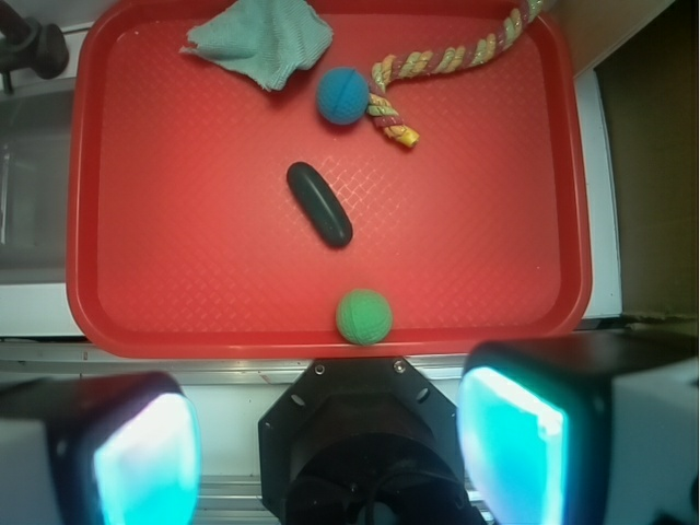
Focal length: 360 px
**Question:** Could you estimate how far the capsule at (x=319, y=203) is from the camera? Round it.
**Answer:** ~10 in.

**Question:** Could you estimate how far the spot at pixel (x=67, y=142) is from the camera? Round it.
**Answer:** ~11 in.

**Question:** At what distance from the camera does the blue ball at (x=345, y=95) appear? Round it.
**Answer:** ~10 in.

**Question:** Less than 20 in between the lens and the spot at pixel (x=310, y=80)? Answer yes or no.
**Answer:** Yes.

